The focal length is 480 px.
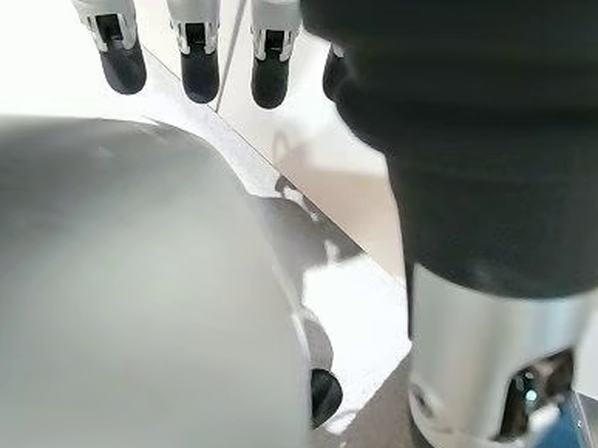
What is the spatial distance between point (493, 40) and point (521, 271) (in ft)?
0.10

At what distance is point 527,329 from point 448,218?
0.068 feet

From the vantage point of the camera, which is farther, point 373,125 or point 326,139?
point 326,139

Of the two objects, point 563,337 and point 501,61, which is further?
point 563,337

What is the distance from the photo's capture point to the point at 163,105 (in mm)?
586

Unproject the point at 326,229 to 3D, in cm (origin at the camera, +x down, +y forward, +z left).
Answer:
(0.6, 61.9, -3.3)

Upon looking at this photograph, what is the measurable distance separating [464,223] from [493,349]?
22 millimetres

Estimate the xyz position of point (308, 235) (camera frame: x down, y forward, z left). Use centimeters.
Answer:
(1.4, 61.6, -1.0)

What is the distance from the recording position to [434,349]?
0.08 m

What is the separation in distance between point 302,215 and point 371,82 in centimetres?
54.9

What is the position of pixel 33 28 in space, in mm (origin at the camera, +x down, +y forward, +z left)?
(-239, 544, 323)

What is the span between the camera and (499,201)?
6.4cm

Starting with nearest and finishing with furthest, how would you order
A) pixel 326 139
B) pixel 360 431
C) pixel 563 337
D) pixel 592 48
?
pixel 592 48 < pixel 563 337 < pixel 326 139 < pixel 360 431

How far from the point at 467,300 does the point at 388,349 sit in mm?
602

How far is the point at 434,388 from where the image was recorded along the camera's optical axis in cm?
8.8

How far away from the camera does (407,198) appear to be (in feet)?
0.23

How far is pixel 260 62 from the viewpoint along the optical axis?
7.02 inches

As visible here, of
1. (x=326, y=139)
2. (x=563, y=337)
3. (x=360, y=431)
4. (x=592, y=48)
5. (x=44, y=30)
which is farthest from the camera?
(x=360, y=431)

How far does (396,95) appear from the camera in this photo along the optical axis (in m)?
0.06

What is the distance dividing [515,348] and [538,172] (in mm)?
30

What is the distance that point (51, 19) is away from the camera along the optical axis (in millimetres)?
549

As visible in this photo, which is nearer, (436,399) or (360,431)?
(436,399)

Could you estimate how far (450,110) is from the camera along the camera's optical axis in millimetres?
60
